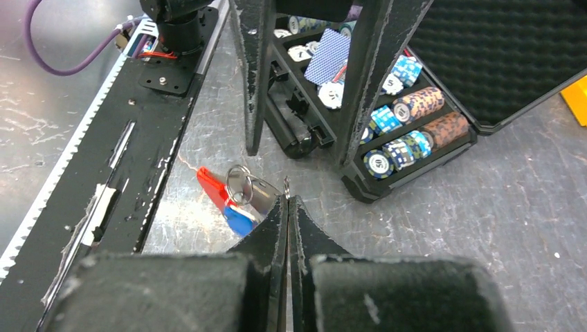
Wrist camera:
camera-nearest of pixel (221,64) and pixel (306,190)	pixel (306,190)
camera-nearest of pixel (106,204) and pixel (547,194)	pixel (106,204)
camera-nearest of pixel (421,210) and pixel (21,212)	pixel (21,212)
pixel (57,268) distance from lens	12in
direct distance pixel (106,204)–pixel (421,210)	16in
